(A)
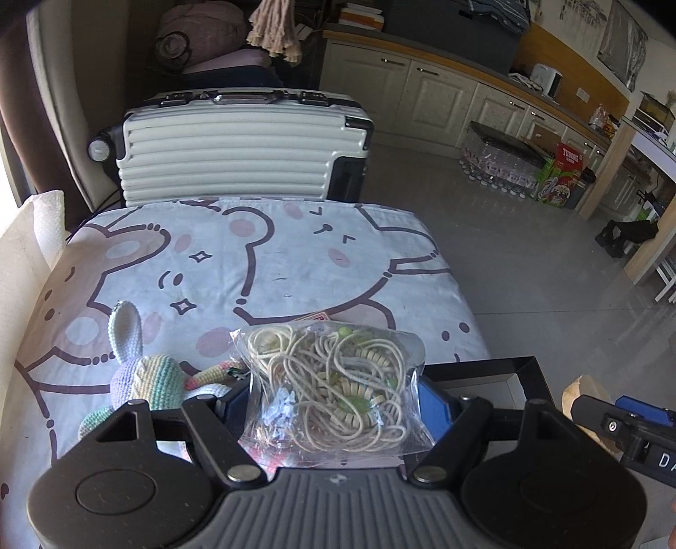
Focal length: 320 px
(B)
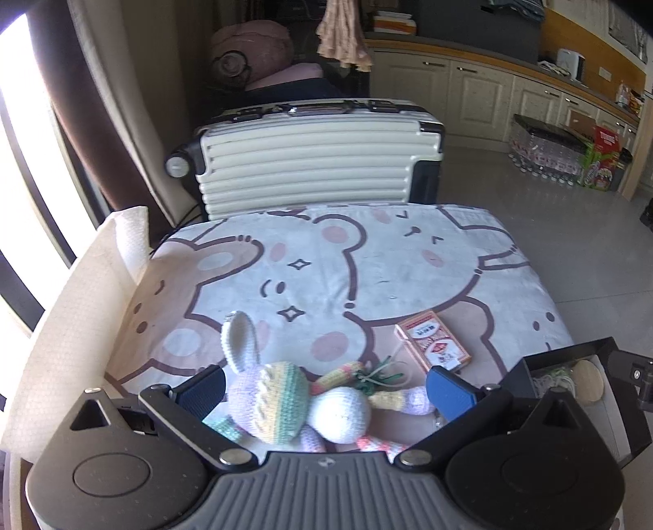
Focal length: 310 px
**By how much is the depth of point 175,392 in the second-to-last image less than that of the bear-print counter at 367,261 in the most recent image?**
20.3 centimetres

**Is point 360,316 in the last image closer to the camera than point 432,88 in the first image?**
yes

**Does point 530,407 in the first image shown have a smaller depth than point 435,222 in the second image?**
yes

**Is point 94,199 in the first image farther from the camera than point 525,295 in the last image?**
yes

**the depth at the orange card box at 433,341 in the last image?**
36.4 centimetres

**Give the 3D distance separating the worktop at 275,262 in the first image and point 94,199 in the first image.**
48.7 centimetres

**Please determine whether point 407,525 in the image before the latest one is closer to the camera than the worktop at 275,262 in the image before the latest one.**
yes

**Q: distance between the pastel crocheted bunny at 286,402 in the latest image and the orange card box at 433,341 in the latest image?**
19.6 centimetres

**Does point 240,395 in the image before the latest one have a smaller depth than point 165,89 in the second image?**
yes

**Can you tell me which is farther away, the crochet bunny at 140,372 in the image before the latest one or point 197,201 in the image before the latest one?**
point 197,201 in the image before the latest one

